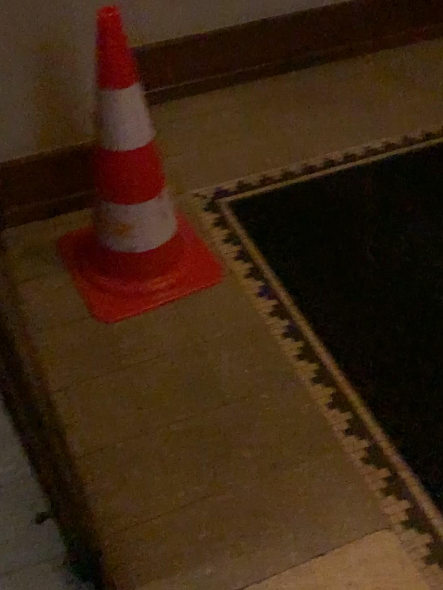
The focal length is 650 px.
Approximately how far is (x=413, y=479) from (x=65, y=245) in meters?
1.17

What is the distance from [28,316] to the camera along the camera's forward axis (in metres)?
1.74

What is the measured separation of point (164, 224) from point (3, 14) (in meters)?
0.66

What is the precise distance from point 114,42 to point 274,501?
3.52 feet

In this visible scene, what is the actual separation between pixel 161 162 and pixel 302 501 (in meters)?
1.25

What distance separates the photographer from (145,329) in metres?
1.76

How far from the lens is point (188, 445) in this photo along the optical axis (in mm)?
1520

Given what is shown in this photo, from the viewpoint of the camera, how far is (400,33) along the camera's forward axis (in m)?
2.76

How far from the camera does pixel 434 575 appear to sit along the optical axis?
1336mm

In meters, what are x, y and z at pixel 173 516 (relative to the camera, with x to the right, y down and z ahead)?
(-0.10, 0.48, 1.41)

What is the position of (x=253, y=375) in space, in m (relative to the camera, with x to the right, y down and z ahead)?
(0.08, 0.20, 1.66)

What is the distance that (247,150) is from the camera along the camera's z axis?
2.30 m

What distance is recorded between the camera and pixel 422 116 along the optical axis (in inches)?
97.1

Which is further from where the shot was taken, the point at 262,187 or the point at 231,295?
the point at 262,187

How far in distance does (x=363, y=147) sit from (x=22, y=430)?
72.2 inches

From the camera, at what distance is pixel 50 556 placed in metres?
1.34

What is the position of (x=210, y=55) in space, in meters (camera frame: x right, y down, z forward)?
(-0.04, -0.91, 2.47)

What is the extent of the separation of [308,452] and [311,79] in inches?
65.4

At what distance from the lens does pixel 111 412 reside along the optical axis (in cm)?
158

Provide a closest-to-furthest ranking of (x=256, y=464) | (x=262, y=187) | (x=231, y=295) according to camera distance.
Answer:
1. (x=256, y=464)
2. (x=231, y=295)
3. (x=262, y=187)

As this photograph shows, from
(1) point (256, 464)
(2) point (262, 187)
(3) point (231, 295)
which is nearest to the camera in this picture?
(1) point (256, 464)
